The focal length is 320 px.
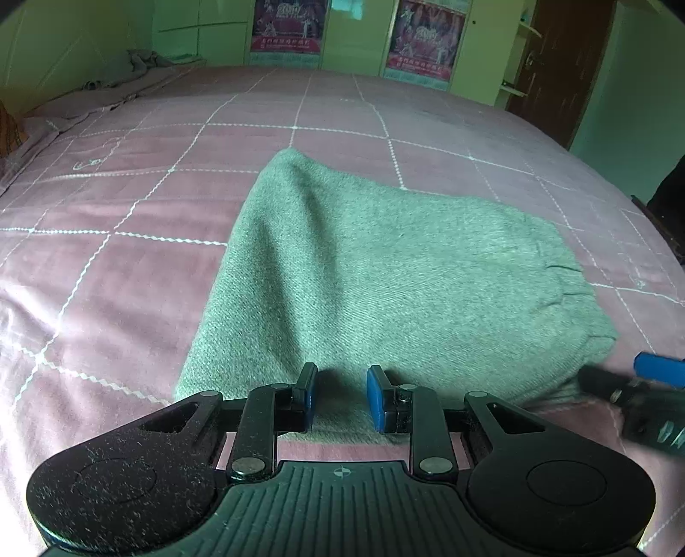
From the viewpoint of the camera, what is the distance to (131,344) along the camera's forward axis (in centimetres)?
17.8

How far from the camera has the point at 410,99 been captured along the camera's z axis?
2.539 ft

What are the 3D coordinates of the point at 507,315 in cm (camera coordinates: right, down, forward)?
(11.6, 1.1, 20.4)

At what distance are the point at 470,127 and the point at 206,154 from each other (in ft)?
2.015

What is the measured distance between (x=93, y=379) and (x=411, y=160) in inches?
17.44

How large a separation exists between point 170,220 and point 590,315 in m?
0.386

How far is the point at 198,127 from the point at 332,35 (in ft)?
4.723

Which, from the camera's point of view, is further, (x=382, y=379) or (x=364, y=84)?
(x=364, y=84)

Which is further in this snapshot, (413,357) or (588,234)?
(588,234)

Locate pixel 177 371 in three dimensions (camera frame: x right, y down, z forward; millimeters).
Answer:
(-103, 44, 173)

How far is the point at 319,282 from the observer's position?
21.3 cm

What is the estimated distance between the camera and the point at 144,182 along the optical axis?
308 mm

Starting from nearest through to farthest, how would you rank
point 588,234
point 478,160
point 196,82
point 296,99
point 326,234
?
point 326,234 < point 588,234 < point 478,160 < point 296,99 < point 196,82

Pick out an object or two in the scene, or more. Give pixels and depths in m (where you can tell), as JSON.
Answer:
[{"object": "brown door", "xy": [561, 64]}, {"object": "crumpled grey cloth", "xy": [137, 64], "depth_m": 0.715}, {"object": "pink checked bedspread", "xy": [128, 256], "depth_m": 0.230}]

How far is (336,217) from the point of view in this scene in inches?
10.24

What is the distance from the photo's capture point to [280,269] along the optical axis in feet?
0.705

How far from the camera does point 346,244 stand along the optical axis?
24.3 cm

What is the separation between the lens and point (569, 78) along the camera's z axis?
162.9 cm
